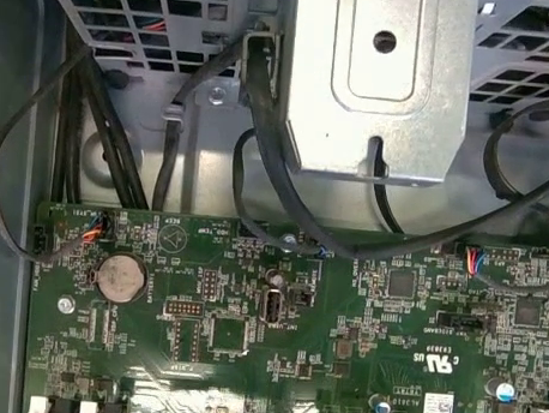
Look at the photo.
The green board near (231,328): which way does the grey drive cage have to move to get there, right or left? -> left
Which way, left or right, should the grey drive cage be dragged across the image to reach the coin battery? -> left
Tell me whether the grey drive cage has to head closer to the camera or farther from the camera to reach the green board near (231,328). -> farther
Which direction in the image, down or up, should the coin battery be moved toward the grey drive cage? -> up
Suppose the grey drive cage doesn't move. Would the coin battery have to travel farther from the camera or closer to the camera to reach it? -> closer
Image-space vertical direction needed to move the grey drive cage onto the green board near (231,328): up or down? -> down
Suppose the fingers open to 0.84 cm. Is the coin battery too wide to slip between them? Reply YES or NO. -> YES
